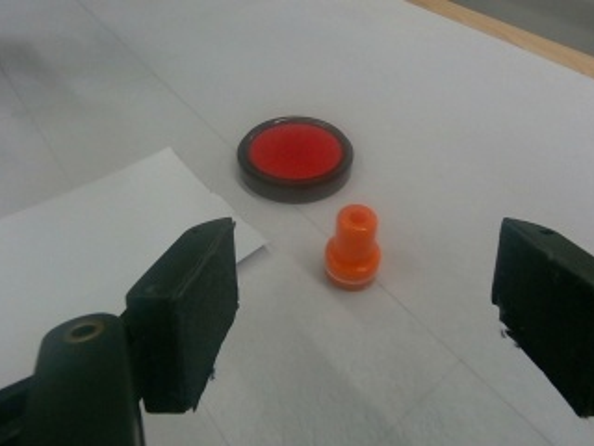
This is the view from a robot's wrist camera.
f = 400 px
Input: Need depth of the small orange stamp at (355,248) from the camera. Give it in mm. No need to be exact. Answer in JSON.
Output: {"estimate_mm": 173}
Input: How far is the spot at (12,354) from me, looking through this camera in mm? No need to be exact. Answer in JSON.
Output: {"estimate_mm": 172}
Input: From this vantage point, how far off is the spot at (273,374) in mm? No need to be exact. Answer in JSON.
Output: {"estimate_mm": 163}
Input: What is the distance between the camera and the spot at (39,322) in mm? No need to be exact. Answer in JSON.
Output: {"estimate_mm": 182}
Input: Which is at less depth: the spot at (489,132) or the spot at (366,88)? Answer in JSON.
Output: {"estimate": "spot at (489,132)"}
